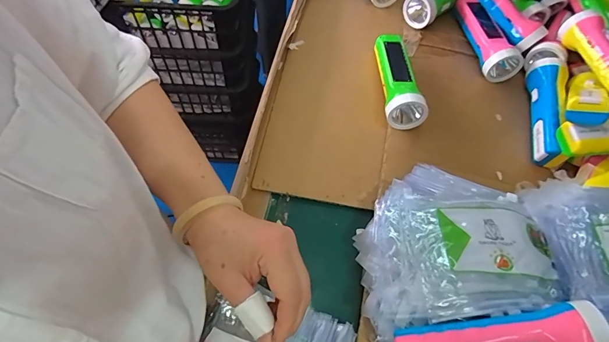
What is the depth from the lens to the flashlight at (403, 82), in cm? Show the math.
Opposite edges: (381, 34), (412, 129)
Real size parallel to the image plane ≈ 14.3 cm
Apparent size = √((412 − 381)² + (129 − 34)²) = 100 px
Focal length ≈ 360 px
Distance = focal length × real size / apparent size = 360 × 14.3 / 100 = 51.5 cm
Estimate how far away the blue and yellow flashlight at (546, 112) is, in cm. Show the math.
Opposite edges: (547, 41), (546, 168)
Real size parallel to the image plane ≈ 18.0 cm
Apparent size = √((547 − 546)² + (168 − 41)²) = 127 px
Distance = focal length × real size / apparent size = 360 × 18.0 / 127 = 51.0 cm
